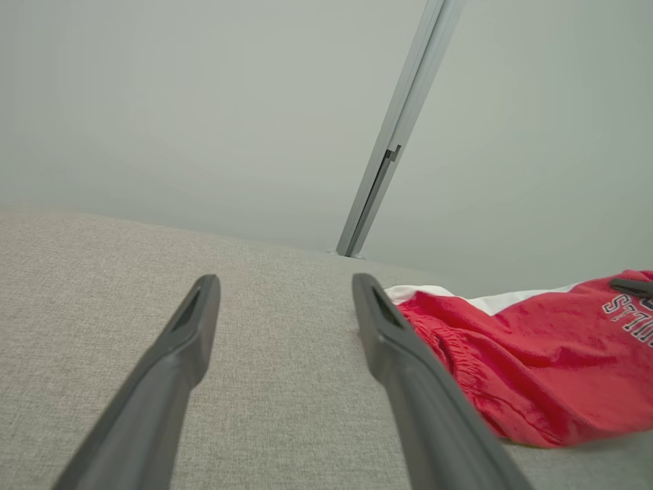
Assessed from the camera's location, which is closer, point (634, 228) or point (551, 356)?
point (551, 356)

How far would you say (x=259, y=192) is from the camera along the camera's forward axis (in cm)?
70.7

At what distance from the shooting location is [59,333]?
207 mm

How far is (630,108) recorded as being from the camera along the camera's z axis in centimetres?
82.6

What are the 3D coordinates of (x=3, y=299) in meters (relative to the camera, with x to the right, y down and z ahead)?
(-0.240, 0.040, 0.217)

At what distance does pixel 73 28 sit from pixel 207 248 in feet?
1.463

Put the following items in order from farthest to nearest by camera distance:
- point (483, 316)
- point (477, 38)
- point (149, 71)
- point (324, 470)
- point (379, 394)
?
point (477, 38)
point (149, 71)
point (483, 316)
point (379, 394)
point (324, 470)

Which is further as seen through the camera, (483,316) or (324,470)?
(483,316)

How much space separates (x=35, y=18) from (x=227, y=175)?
1.253 feet

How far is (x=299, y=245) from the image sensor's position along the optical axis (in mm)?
783

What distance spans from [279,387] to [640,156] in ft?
3.611

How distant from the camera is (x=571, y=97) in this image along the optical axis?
78.3cm

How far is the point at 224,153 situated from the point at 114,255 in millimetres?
395

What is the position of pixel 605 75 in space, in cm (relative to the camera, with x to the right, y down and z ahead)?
(60.3, -36.9, 77.4)

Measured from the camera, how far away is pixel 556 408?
0.247 metres

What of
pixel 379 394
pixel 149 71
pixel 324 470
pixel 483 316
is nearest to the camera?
pixel 324 470

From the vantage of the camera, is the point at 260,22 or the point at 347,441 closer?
the point at 347,441

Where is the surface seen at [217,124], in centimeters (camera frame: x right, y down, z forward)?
(-21.1, -23.1, 62.8)

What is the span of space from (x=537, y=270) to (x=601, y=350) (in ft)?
2.583

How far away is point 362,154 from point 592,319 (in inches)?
20.48

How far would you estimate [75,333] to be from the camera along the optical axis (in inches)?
8.29

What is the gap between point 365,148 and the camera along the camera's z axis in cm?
72.8

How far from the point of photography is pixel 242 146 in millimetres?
658
